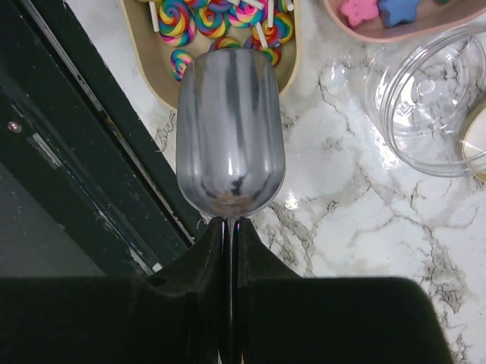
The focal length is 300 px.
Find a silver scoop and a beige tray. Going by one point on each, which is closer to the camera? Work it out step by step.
Silver scoop: pixel (230, 155), depth: about 12.3 cm
Beige tray: pixel (153, 51), depth: about 20.1 cm
Depths: 12.3 < 20.1
Closer to the camera: silver scoop
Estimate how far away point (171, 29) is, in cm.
19.6
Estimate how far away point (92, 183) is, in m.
0.299
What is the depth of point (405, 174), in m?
0.250
